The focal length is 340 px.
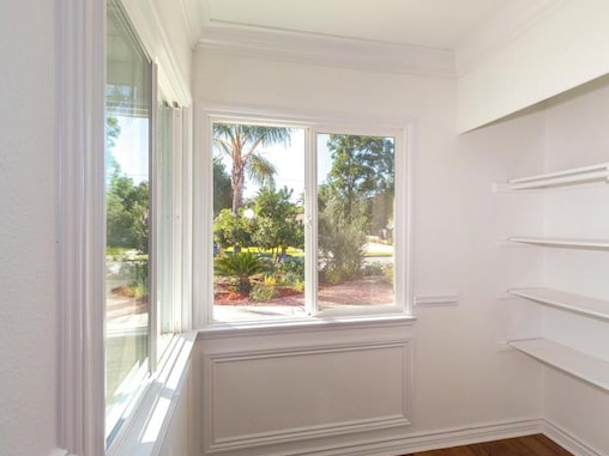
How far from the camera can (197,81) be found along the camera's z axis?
198 centimetres

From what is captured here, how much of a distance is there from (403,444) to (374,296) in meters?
0.96

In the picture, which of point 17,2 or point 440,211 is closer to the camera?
point 17,2

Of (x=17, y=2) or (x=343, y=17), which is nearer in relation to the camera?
(x=17, y=2)

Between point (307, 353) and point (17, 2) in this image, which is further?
point (307, 353)

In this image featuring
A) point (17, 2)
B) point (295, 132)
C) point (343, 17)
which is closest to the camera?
point (17, 2)

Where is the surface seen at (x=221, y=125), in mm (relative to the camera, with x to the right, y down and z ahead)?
(-495, -620, 2087)

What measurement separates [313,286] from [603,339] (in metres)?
1.79

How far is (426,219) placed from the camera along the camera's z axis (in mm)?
2208

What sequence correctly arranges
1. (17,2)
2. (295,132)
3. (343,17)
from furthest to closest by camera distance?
(295,132) > (343,17) > (17,2)

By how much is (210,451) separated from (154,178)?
158 cm

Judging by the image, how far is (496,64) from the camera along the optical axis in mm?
1894

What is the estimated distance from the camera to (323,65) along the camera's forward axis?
2.10 metres

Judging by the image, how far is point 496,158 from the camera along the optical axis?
228cm

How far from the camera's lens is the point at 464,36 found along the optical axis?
201 cm

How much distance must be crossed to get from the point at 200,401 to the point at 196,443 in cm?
23

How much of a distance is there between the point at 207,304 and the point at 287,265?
520mm

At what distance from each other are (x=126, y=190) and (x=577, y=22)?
6.34 feet

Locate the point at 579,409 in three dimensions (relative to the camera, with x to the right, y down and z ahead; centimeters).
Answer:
(179, 118, 209)

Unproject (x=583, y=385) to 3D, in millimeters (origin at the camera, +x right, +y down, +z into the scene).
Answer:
(1793, 1017, 2066)

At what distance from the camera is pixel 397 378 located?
7.04 feet

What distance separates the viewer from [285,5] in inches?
69.2

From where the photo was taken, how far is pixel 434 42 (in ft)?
6.78
